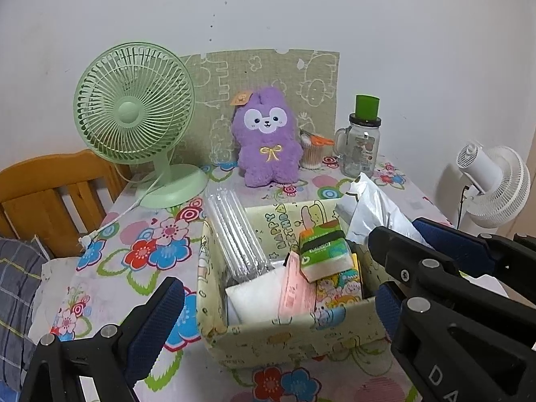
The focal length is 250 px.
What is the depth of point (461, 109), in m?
0.609
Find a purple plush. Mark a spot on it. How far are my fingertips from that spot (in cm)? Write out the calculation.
Where the fingertips would meet: at (277, 275), depth ≈ 13.1 cm
Purple plush: at (263, 124), depth ≈ 48.8 cm
Forward = object depth − fingertip depth = 48.8 − 13.1 = 35.7 cm
Right of the fingertips ≈ -3.1 cm
Down from the fingertips ≈ -21.2 cm
Total distance = √(forward² + right² + down²) = √(35.7² + (-3.1)² + (-21.2)²) = 41.6 cm
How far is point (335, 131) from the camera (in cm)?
61.7
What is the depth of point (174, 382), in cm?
20.0
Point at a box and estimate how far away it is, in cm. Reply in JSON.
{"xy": [278, 340], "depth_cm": 18.1}
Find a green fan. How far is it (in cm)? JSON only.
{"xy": [135, 95], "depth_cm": 30.2}
